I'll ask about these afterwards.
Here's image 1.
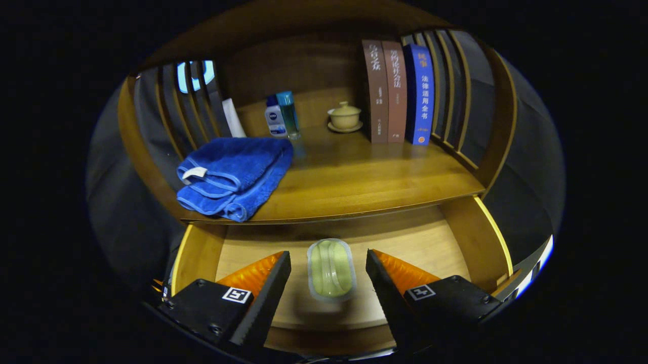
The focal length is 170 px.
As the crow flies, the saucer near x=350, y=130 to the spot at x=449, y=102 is 24.2 cm.
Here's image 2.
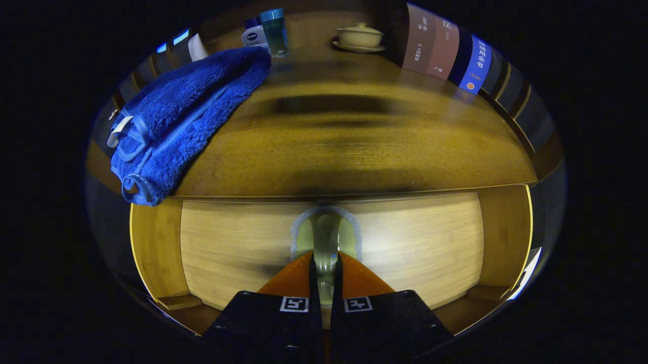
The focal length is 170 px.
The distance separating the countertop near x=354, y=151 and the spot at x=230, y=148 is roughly 7.5 cm.
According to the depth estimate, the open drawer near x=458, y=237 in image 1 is 23.1 cm from the camera.
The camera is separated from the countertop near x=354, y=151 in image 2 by 8.3 cm.
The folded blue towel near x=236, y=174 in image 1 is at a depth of 19.5 cm.
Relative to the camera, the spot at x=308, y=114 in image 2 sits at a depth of 9.5 cm.
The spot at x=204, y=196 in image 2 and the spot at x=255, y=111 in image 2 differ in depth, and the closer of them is the spot at x=204, y=196 in image 2.
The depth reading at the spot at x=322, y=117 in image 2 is 9.4 cm.
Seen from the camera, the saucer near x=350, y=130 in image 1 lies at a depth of 36.3 cm.
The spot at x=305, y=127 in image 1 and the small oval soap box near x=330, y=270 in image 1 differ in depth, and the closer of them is the small oval soap box near x=330, y=270 in image 1.
